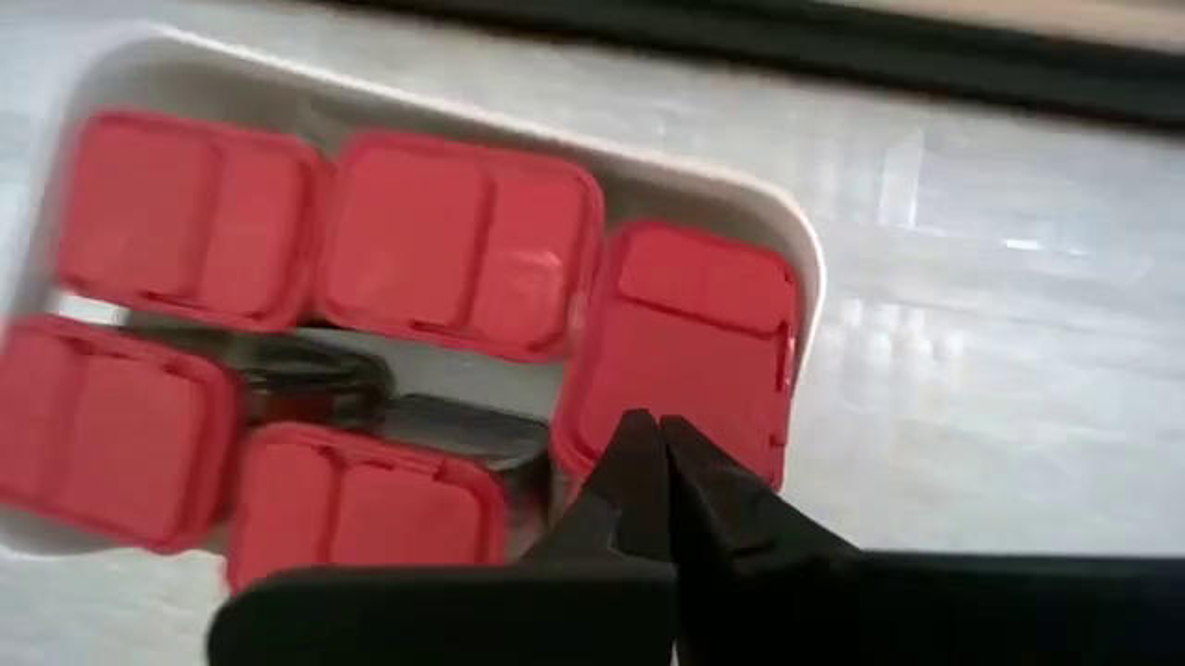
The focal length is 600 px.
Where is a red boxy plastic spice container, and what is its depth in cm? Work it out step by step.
Pixel: (360, 500)
Edges: (235, 509), (495, 481)
Size in the image = √((495 - 235)² + (509 - 481)²) = 262 px
Real size ≈ 6.4 cm
Depth = focal length × real size / size in the image = 600 × 6.4 / 262 = 14.7 cm
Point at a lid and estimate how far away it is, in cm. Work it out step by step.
Pixel: (117, 406)
Edges: (81, 524), (138, 340)
Size in the image = √((138 - 81)² + (524 - 340)²) = 193 px
Real size ≈ 4.6 cm
Depth = focal length × real size / size in the image = 600 × 4.6 / 193 = 14.3 cm
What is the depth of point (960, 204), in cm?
21.9
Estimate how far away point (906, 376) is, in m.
0.219
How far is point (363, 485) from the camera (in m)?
0.140
